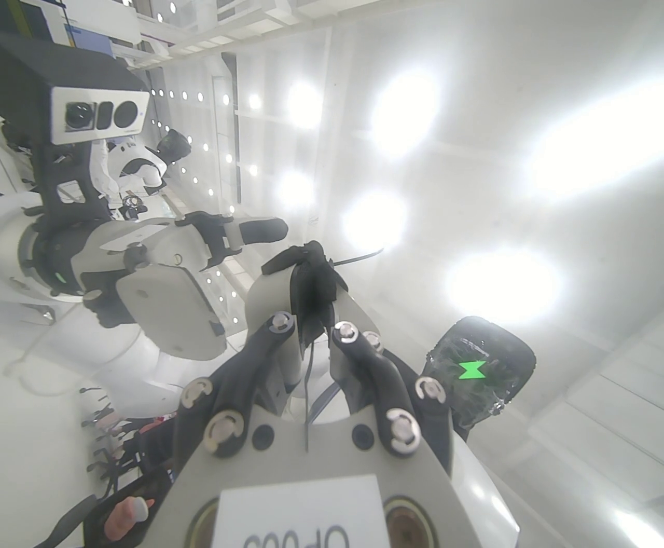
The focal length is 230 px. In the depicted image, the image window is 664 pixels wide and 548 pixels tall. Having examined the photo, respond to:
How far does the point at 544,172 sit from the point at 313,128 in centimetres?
348.3

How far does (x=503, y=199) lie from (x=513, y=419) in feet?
11.056

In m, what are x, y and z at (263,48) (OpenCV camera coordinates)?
(-1.039, -4.176, 4.320)

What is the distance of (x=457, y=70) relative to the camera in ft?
8.249

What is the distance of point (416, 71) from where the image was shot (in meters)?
2.780

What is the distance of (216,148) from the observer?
607.8cm

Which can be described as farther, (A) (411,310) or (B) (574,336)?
(A) (411,310)

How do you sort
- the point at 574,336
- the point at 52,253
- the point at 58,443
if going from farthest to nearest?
the point at 574,336, the point at 58,443, the point at 52,253

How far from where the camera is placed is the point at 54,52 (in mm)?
114

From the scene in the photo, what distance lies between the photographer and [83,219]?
0.566ft

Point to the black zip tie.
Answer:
[360, 257]

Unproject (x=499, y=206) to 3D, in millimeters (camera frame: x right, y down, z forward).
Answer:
(2132, -774, 2740)

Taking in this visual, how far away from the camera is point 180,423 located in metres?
0.068

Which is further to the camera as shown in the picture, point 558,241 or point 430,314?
point 430,314

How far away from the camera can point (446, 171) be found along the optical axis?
9.625 feet

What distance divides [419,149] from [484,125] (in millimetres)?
724

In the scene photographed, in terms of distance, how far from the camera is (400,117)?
3080mm

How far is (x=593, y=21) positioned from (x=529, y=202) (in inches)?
56.36
